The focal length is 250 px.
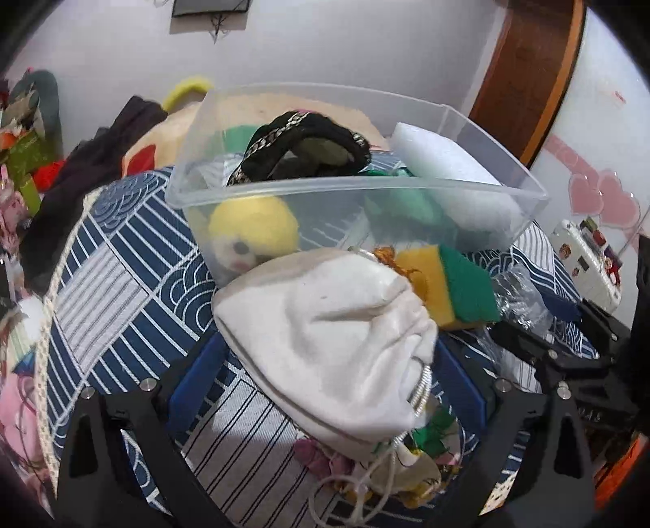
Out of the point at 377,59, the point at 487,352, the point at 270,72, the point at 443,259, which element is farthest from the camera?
the point at 377,59

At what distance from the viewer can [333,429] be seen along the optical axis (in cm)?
8.2

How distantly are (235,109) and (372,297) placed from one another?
193mm

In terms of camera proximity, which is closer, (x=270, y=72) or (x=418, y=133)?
(x=418, y=133)

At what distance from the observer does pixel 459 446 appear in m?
0.083

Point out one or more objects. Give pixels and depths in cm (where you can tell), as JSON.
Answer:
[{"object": "clear bin", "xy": [466, 190]}, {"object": "floral fabric", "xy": [406, 466], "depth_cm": 7.2}, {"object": "black band", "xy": [305, 146]}, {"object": "white pouch", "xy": [325, 337], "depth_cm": 9.5}, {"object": "yellow plush", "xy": [252, 231], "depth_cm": 10.1}]

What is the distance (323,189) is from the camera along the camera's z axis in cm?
8.9

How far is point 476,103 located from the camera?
1.527 meters

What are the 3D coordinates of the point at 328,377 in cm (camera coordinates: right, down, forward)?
(0.1, 4.3, 8.6)

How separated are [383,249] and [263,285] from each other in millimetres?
61

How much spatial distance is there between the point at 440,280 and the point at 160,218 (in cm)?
18.4

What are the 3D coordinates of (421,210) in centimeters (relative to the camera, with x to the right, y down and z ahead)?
(4.8, -2.6, 11.6)

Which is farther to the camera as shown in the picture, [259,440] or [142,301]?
[142,301]

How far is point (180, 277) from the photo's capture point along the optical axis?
0.437ft

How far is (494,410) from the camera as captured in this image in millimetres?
56

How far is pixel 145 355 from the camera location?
0.335 feet

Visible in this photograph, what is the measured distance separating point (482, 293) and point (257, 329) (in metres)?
0.114

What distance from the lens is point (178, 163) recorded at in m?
0.086
